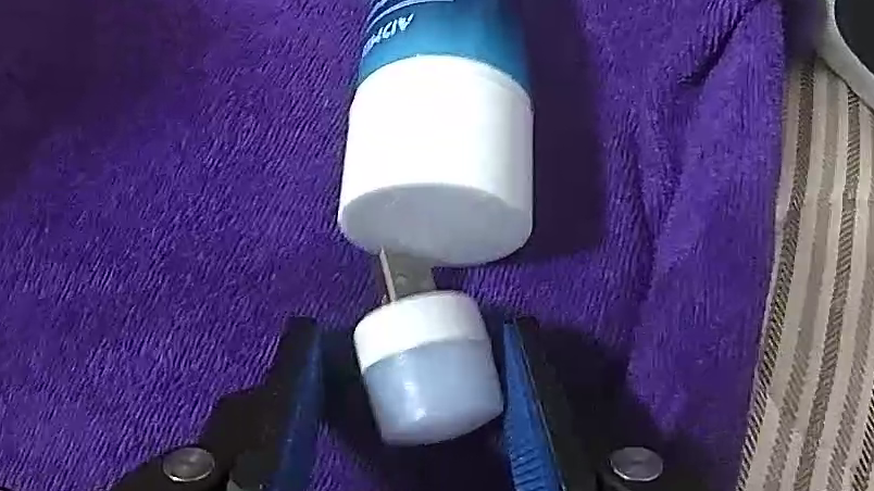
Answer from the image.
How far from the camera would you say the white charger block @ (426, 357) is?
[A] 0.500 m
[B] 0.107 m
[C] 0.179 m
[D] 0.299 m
B
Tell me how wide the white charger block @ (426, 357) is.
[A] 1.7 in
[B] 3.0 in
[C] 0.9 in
C
